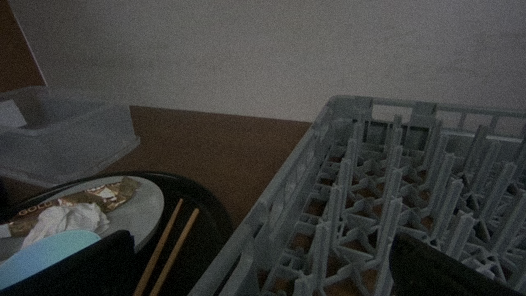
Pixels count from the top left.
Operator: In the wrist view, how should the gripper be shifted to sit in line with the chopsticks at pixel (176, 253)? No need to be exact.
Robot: Correction is 98 mm left and 165 mm down.
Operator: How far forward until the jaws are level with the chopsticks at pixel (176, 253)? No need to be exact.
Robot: Around 154 mm to go.
